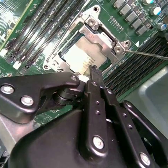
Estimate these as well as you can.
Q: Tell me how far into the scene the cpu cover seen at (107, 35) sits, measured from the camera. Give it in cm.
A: 16.3 centimeters.
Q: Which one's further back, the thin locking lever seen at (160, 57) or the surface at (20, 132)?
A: The thin locking lever seen at (160, 57).
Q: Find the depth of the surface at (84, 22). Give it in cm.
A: 15.8 centimeters.
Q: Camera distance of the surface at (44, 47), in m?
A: 0.170 meters.
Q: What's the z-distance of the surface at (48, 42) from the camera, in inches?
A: 6.6 inches.
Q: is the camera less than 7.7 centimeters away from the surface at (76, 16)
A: No.
